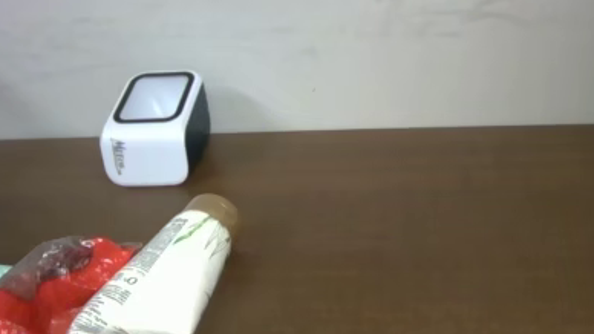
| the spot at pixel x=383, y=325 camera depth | 33 cm |
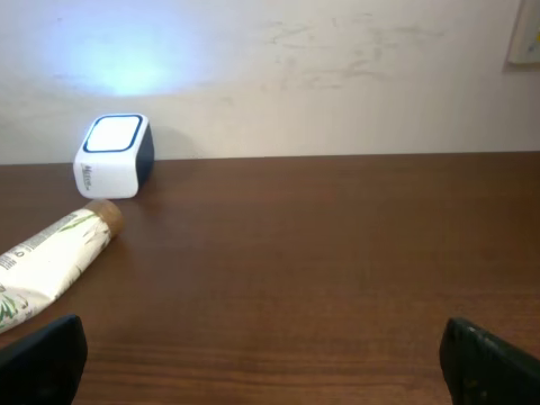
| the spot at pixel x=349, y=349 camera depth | 29 cm |
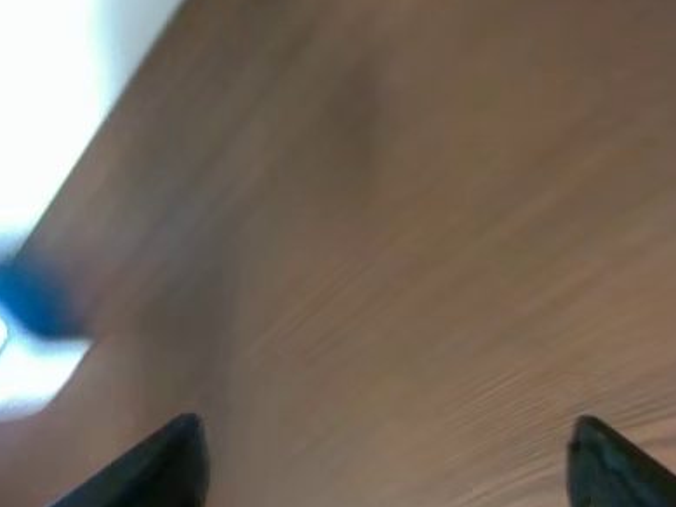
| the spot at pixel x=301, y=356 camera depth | 40 cm |
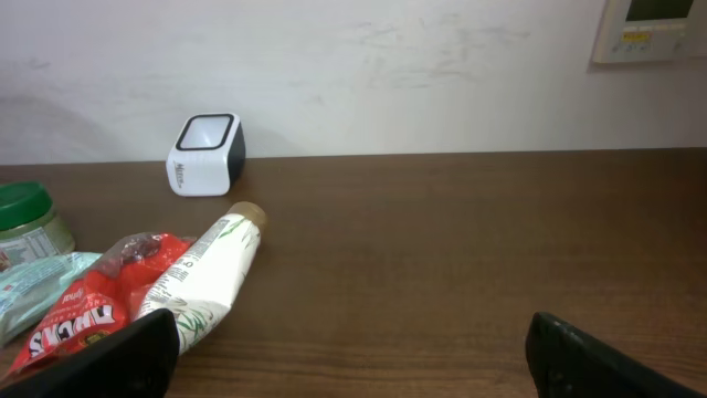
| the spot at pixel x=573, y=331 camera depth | 8 cm |
